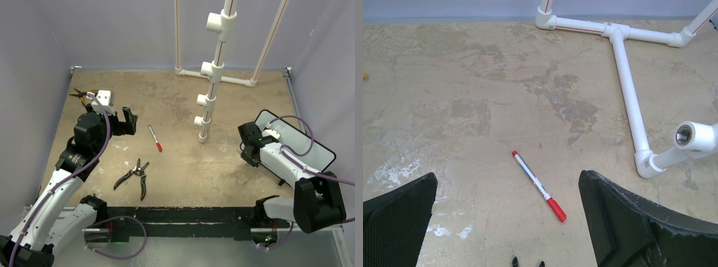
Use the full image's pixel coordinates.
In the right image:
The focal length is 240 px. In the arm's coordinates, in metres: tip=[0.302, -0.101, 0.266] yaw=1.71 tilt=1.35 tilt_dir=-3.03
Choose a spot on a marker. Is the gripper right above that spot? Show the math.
Marker: at (538, 186)
Going straight down, the gripper lands at: (495, 229)
Gap right in the picture ≈ 0.066 m
Gap up in the picture ≈ 0.068 m
Picture right, in the arm's axes = (cos(yaw), sin(yaw)) = (cos(1.71), sin(1.71)) = (-0.139, 0.990)
Picture up, in the arm's axes = (-sin(yaw), cos(yaw)) = (-0.990, -0.139)
Move = gap right · picture right + gap up · picture up = 0.066 · (-0.139, 0.990) + 0.068 · (-0.990, -0.139) = (-0.076, 0.056) m
New position = tip + move = (0.302, -0.101) + (-0.076, 0.056) = (0.226, -0.045) m
Length of the move = √((-0.076)² + 0.056²) = 0.094 m
Lined up (within 0.02 m)? 0.094 ≥ 0.02, so no
